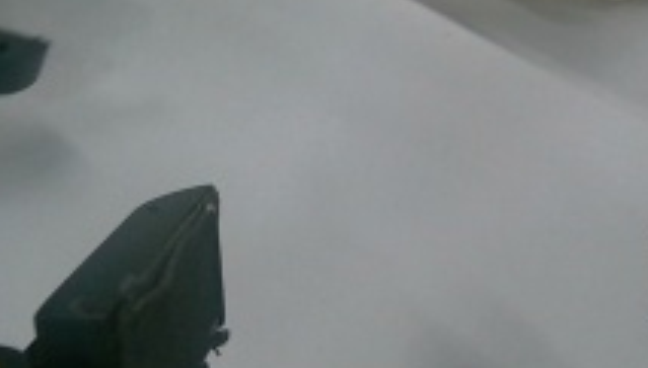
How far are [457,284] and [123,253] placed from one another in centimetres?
10.4

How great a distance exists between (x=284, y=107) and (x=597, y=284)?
4.15 inches

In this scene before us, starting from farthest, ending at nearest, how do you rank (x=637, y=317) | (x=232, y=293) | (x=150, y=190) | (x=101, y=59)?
(x=101, y=59)
(x=150, y=190)
(x=232, y=293)
(x=637, y=317)

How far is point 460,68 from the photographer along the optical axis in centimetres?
20.5

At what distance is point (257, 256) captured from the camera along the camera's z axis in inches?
7.08

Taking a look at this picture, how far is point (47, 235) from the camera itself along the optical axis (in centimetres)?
19.5

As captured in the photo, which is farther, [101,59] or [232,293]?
[101,59]

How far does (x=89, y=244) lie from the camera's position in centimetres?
19.0

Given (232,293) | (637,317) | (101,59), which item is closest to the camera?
(637,317)

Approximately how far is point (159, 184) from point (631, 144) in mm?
136

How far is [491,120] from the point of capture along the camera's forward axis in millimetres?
192

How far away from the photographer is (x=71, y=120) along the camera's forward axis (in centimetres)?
21.9

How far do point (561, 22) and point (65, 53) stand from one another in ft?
0.551

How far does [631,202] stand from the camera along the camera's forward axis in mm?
169

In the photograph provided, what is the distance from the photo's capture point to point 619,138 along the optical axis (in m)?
0.181

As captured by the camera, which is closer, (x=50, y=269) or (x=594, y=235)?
(x=594, y=235)

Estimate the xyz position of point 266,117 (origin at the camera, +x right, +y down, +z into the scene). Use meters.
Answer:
(-0.017, -0.021, 0.206)

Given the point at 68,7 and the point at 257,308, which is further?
the point at 68,7

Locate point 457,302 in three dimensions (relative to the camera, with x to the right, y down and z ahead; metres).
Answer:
(0.034, 0.030, 0.163)

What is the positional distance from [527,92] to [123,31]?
0.140 metres

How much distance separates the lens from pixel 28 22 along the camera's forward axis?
24.8 centimetres

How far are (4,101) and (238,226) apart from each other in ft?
0.325

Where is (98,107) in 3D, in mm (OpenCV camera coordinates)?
(-72, -24, 220)
